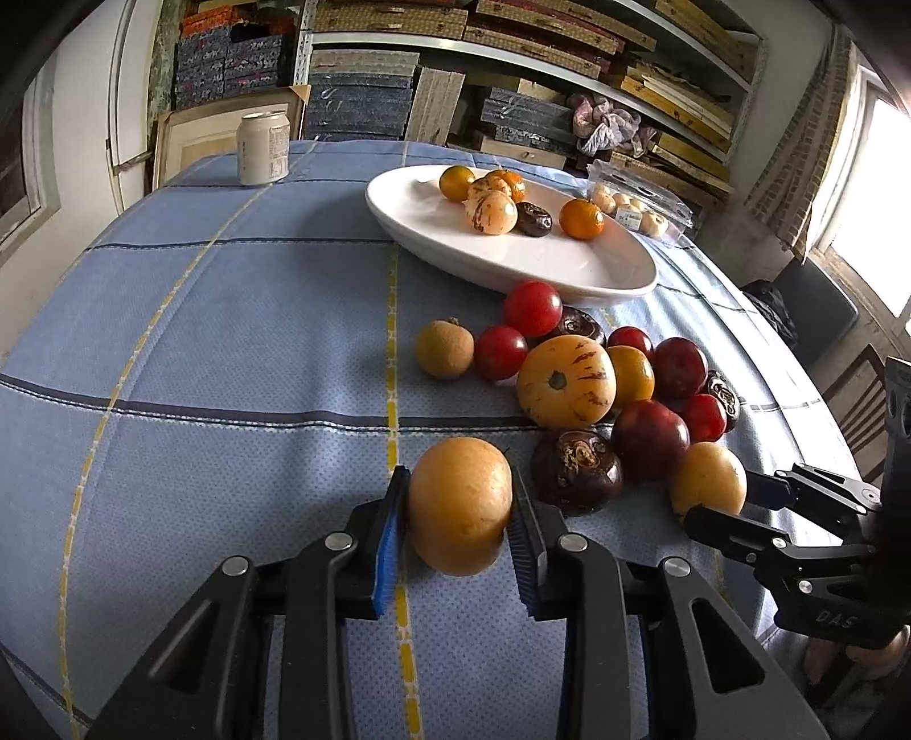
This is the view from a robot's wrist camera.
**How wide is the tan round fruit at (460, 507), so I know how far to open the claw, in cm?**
Approximately 3 centimetres

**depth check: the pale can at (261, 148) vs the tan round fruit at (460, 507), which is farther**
The pale can

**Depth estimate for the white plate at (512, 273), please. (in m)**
Approximately 0.18 metres

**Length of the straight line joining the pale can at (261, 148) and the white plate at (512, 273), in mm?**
Approximately 329 millimetres

